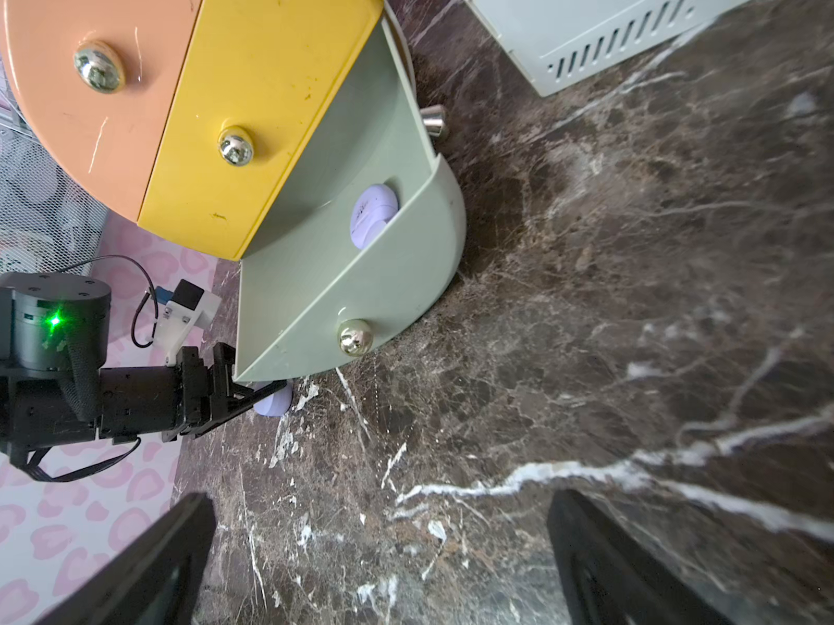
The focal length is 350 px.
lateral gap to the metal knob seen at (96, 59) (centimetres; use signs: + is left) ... 14.7
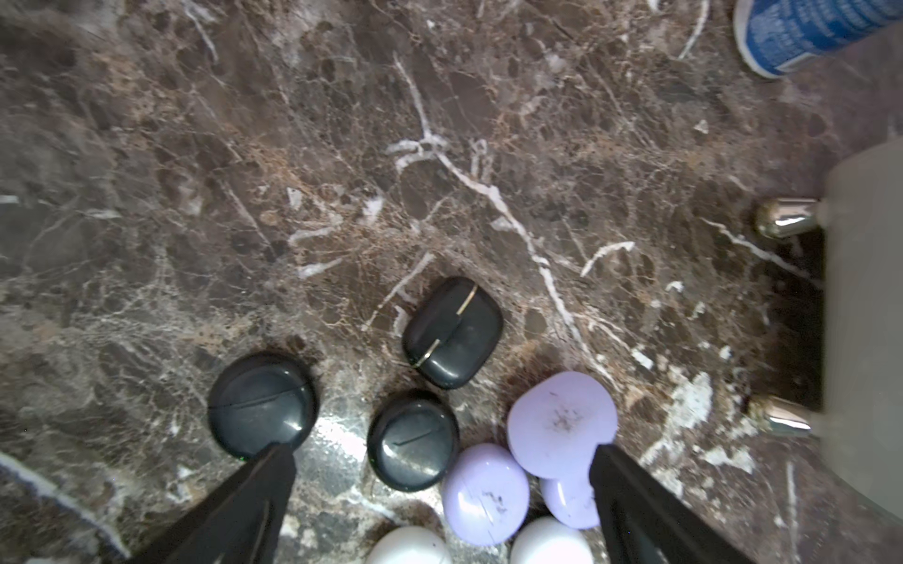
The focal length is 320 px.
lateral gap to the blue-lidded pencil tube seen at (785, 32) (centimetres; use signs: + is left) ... -20.9
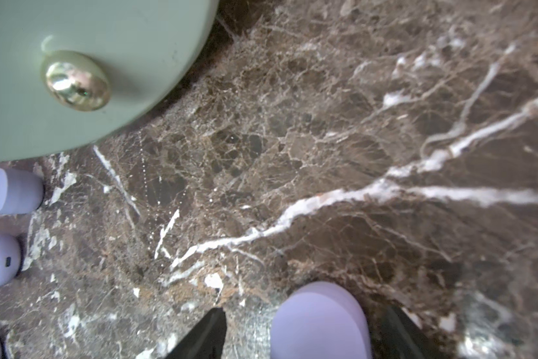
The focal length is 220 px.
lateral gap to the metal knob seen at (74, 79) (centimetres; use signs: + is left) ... 10.2
